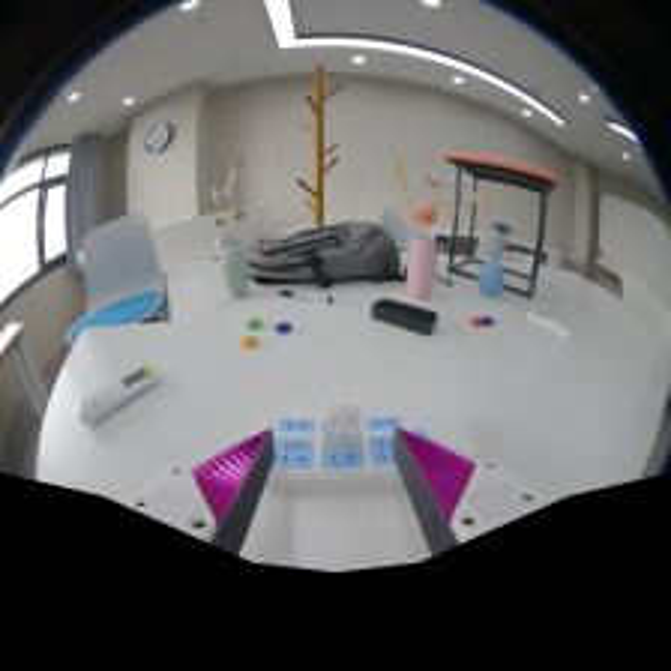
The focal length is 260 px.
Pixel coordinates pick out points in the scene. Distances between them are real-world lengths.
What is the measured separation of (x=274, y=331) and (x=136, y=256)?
913 millimetres

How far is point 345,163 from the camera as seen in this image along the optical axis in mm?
2285

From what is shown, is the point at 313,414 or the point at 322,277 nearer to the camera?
the point at 313,414

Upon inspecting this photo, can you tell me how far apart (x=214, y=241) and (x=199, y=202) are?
110.7 centimetres

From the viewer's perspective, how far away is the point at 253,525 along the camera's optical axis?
0.176 m

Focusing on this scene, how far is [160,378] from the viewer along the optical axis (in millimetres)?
348

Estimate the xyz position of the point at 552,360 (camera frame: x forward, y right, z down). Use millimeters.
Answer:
(390, 440, 54)

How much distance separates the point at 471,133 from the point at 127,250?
3.426 metres

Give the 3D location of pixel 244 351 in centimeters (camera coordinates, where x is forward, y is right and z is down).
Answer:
(43.4, -15.9, 3.0)

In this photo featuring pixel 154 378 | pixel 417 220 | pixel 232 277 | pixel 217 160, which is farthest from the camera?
pixel 217 160

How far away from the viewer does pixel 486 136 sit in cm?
201.6

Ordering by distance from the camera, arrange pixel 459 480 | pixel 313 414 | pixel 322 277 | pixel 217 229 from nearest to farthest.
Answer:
pixel 459 480
pixel 313 414
pixel 322 277
pixel 217 229

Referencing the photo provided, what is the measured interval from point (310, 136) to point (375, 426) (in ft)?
9.214

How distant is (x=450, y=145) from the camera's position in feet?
7.004

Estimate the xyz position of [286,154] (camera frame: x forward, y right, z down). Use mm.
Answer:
(2172, -508, -1838)

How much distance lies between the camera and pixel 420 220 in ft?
1.783

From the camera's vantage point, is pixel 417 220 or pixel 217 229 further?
pixel 217 229

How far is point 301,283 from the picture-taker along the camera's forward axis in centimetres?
75.9

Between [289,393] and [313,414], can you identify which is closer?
[313,414]

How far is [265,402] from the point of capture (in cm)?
32.5

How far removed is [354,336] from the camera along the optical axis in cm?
48.3

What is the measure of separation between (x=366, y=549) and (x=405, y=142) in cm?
307.6

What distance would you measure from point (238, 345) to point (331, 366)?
18.0 centimetres
